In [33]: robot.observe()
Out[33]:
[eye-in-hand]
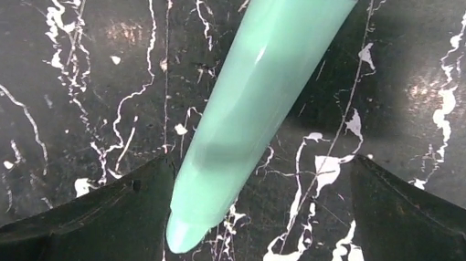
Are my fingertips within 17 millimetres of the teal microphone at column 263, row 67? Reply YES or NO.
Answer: NO
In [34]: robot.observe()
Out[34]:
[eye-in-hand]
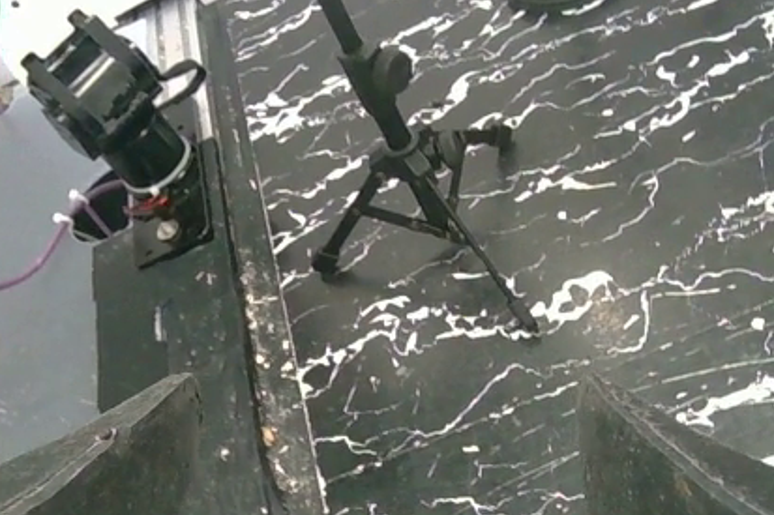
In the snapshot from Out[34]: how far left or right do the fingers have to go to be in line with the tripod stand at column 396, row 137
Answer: Something like 3 millimetres right.
